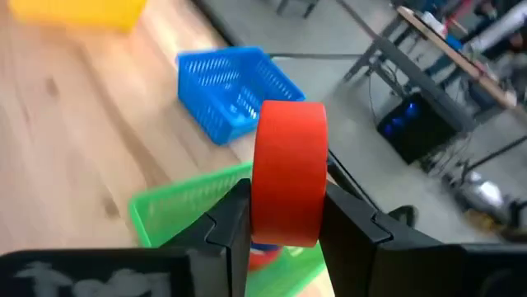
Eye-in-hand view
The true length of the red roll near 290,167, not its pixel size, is 5 cm.
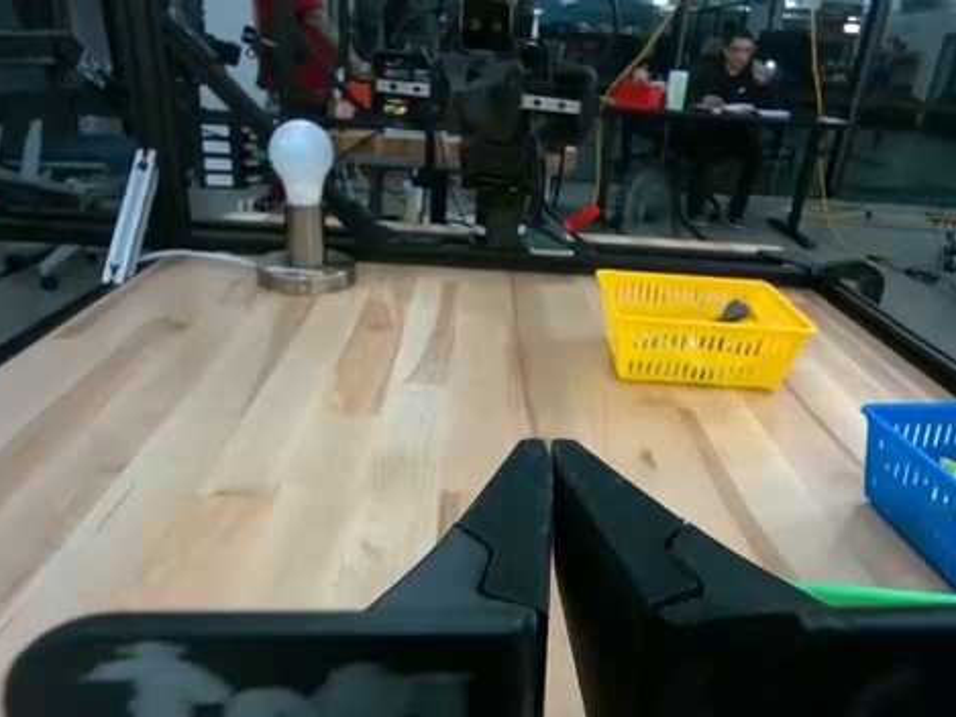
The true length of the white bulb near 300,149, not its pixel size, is 8 cm.
